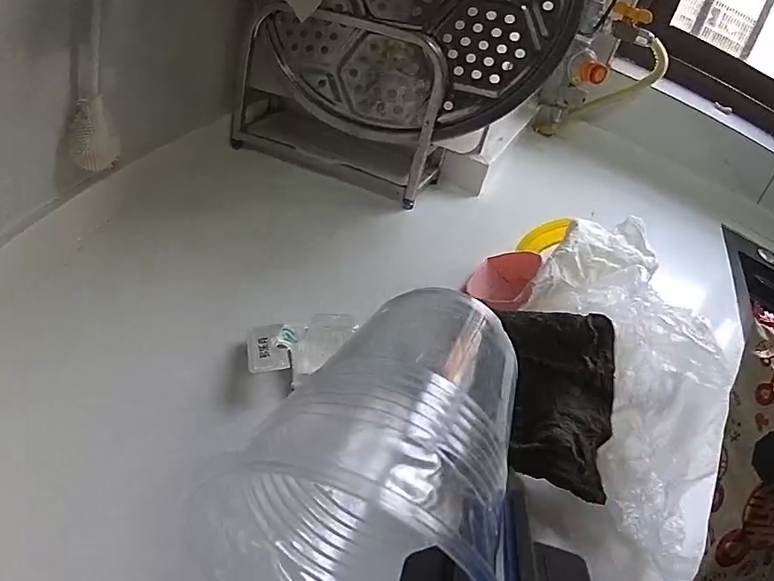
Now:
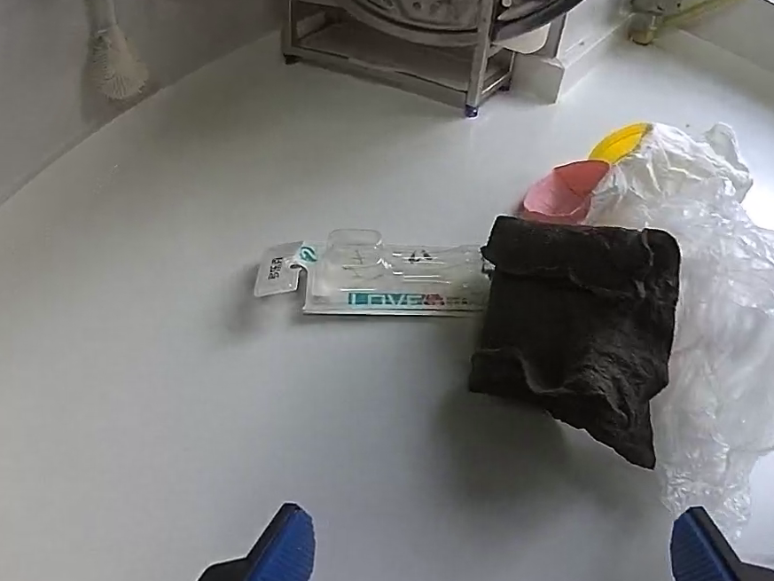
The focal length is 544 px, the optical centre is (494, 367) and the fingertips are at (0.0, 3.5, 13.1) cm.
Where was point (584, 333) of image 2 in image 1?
[546, 398]
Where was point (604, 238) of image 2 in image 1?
[555, 322]
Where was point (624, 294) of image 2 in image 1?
[577, 367]
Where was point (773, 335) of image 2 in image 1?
[690, 392]
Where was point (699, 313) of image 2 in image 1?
[627, 379]
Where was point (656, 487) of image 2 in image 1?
[610, 519]
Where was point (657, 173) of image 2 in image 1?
[583, 263]
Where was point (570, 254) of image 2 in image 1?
[529, 336]
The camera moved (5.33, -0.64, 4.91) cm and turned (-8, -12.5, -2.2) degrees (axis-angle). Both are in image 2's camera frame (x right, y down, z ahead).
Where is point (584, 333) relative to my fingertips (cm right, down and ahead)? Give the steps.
In image 1: (546, 398)
Lens distortion: small
Without the rotation = (546, 398) rotated by (8, 12.5, 2.2) degrees = (671, 326)
Parallax in x = 671 - 584 = 87 px
Pixels from centre = 671 - 494 = 177 px
Depth = (focal length · move right - pixels from centre · move ahead) / parallax = (544 · 5.33 - 177 · 4.91) / 87 = (2899.52 - 869.07) / 87 = 2030.45 / 87 = 23.3 cm
Right of the camera = (x - centre x) · depth / focal length = (584 - 494) · 23.3 / 544 = 3.9 cm
Down from the camera = (y - centre y) · depth / focal length = (333 - 367) · 23.3 / 544 = -1.5 cm
Offset = (right, down, depth) - fingertips = (3.9, -1.5, 23.3) - (0.0, 3.5, 13.1) = (3.9, -5.0, 10.2) cm
Between the fingers? no
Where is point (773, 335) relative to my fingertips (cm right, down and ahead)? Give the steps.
In image 1: (690, 392)
Lens distortion: too large to triangulate
Depth by eye ≈ 22.6 cm
Right of the camera ≈ 12.8 cm
Down from the camera ≈ -1.5 cm
Offset = (right, down, depth) - fingertips = (12.8, -1.5, 22.6) - (0.0, 3.5, 13.1) = (12.8, -5.0, 9.5) cm
Between the fingers? no
